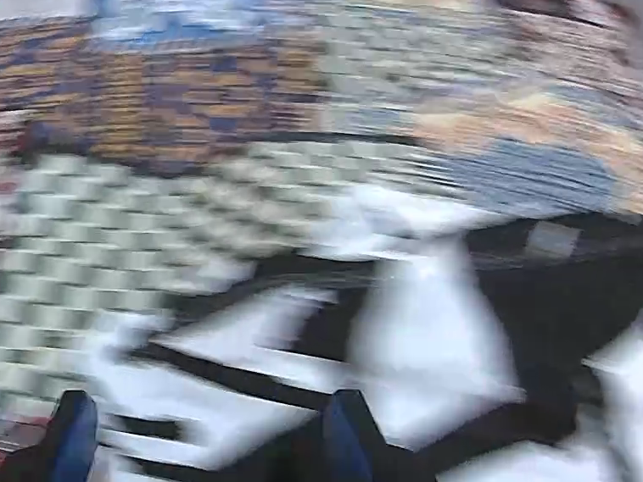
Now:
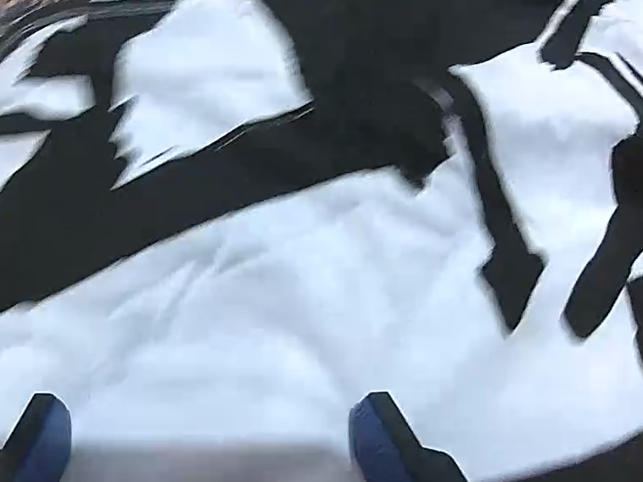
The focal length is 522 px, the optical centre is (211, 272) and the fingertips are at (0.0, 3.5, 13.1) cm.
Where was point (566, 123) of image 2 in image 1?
out of view
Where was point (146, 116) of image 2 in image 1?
[383, 401]
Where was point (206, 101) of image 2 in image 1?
[433, 390]
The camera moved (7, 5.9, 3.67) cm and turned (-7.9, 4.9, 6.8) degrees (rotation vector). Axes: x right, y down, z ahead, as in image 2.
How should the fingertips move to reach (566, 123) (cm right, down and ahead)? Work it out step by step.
Match in image 1: out of view, so can't triangulate
Depth ≈ 13.7 cm
Right of the camera ≈ 11.6 cm
Down from the camera ≈ -4.9 cm
From the fingertips = (right, down, depth) − fingertips = (11.6, -4.9, 13.7) − (0.0, 3.5, 13.1) = (11.6, -8.4, 0.6) cm
Between the fingers? no
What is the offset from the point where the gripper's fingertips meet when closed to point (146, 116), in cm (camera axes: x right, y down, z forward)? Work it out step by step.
Match in image 1: (383, 401)
Lens distortion: too large to triangulate
Depth ≈ 13.7 cm
Right of the camera ≈ -1.8 cm
Down from the camera ≈ -4.3 cm
From the fingertips = (right, down, depth) − fingertips = (-1.8, -4.3, 13.7) − (0.0, 3.5, 13.1) = (-1.8, -7.8, 0.6) cm
Between the fingers? no
